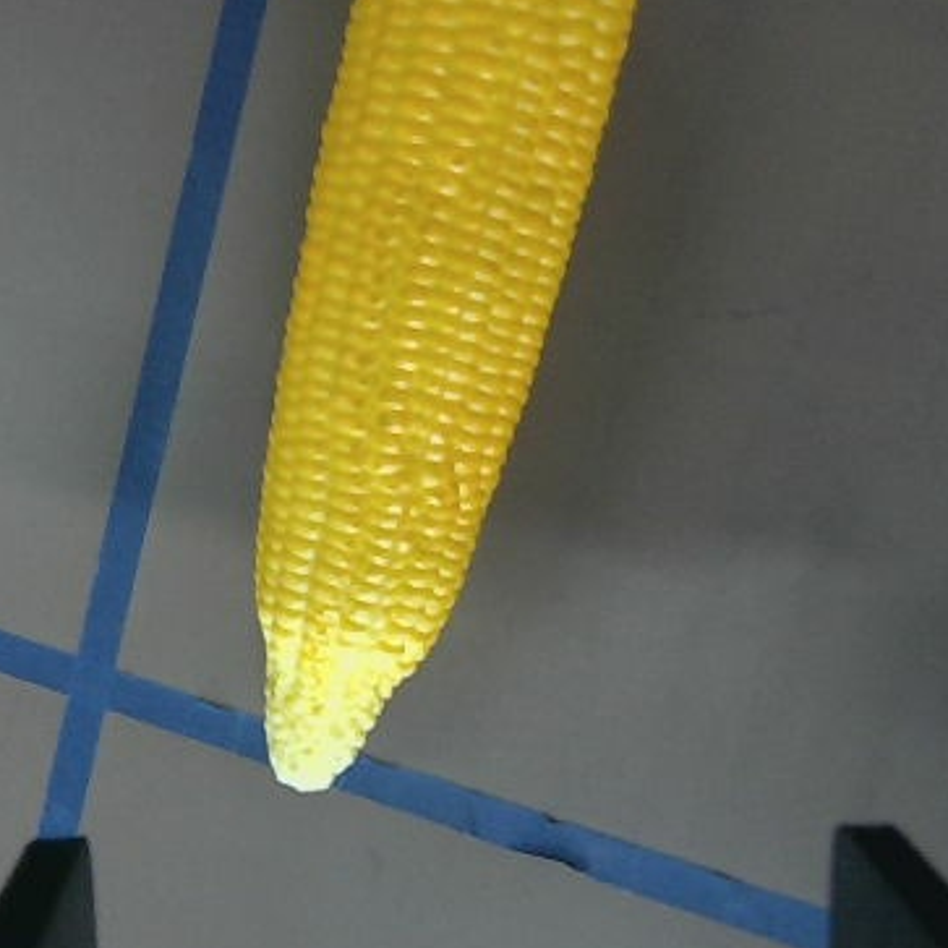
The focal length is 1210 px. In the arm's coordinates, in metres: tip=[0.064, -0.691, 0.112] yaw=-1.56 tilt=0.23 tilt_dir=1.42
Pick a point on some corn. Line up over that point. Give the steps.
Corn: pixel (492, 11)
Going straight down, the gripper lands at: (522, 662)
Error right in the picture: about -0.001 m
Error up in the picture: about 0.126 m
Picture right, in the arm's axes = (cos(yaw), sin(yaw)) = (cos(-1.56), sin(-1.56)) = (0.011, -1.000)
Picture up, in the arm's axes = (-sin(yaw), cos(yaw)) = (1.000, 0.011)
Move = error right * picture right + error up * picture up = -0.001 * (0.011, -1.000) + 0.126 * (1.000, 0.011) = (0.126, 0.002) m
New position = tip + move = (0.064, -0.691) + (0.126, 0.002) = (0.190, -0.689) m
Length of the move = sqrt(0.126^2 + 0.002^2) = 0.126 m
Already lined up (within 0.02 m)? 0.126 >= 0.02, so no
